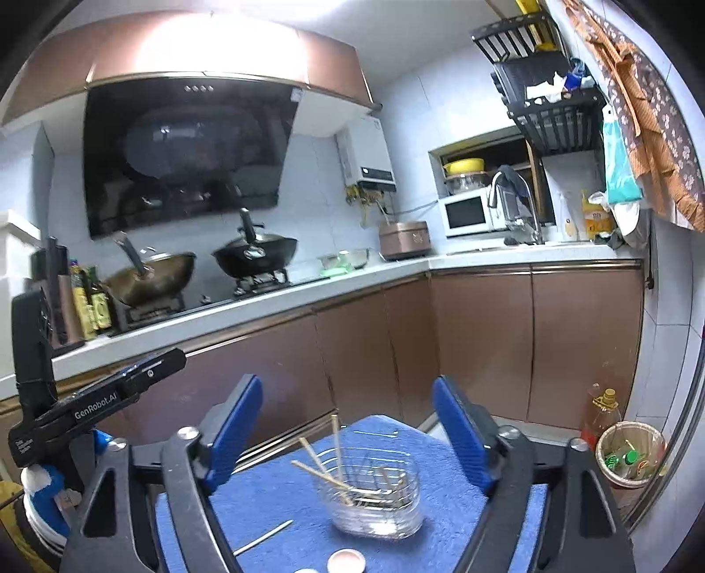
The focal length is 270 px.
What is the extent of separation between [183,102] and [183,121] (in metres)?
0.080

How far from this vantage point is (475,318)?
1.003 metres

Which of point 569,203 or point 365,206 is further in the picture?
point 365,206

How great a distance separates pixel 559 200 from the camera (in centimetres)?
97.6

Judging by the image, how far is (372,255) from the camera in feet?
5.505

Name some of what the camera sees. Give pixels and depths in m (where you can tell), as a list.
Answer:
- clear utensil holder [375, 498]
- bin [630, 454]
- oil bottle [604, 414]
- blue towel [273, 489]: 0.424 m
- small round pinkish dish [346, 561]

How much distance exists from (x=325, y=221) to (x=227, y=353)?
41.67 inches

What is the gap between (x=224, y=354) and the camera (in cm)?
58.2

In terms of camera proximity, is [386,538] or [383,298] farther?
[383,298]

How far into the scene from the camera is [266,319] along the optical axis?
65.6cm

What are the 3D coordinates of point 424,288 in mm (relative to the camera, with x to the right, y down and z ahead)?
(314, -77, 1097)

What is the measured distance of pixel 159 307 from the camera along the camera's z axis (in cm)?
71.0

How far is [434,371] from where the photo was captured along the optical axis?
1170 mm

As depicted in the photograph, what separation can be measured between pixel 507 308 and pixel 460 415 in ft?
3.178

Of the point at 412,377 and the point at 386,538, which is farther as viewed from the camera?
the point at 412,377

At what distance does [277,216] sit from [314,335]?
787mm

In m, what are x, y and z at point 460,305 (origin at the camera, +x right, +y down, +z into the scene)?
(0.458, -0.006, 1.046)

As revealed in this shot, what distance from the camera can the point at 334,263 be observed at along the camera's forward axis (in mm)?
1239
